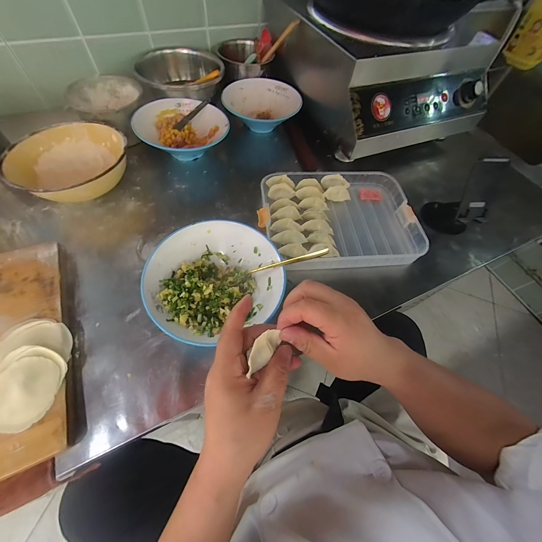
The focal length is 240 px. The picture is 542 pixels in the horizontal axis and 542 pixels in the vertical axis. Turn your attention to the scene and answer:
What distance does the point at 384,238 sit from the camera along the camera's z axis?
50.9 centimetres

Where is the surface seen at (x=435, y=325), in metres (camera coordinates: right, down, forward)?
(0.966, 0.319, 1.435)

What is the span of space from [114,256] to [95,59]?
0.597 metres

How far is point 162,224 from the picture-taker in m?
0.472

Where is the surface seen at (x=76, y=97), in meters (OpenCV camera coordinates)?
(-0.445, -0.397, 0.559)

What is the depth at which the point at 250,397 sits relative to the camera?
0.218m

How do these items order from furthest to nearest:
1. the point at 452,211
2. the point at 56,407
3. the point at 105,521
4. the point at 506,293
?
the point at 506,293
the point at 452,211
the point at 105,521
the point at 56,407

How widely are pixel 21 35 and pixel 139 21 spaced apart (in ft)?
0.867

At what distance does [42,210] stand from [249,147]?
0.469 meters

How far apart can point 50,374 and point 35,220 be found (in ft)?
1.057

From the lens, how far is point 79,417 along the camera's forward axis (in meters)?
0.310

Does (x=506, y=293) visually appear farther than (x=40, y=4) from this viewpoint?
Yes

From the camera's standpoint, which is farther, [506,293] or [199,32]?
[506,293]

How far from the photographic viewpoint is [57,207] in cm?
48.4

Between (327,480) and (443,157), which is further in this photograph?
(443,157)

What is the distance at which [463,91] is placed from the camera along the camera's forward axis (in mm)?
644

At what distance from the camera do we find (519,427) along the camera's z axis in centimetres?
29.4

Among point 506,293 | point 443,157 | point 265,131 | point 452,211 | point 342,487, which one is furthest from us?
point 506,293

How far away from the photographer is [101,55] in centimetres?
64.0

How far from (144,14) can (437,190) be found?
92.2 cm

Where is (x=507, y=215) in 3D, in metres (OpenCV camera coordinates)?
(0.601, -0.142, 0.623)

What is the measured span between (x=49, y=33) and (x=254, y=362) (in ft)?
2.936

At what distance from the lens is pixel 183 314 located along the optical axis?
1.085ft
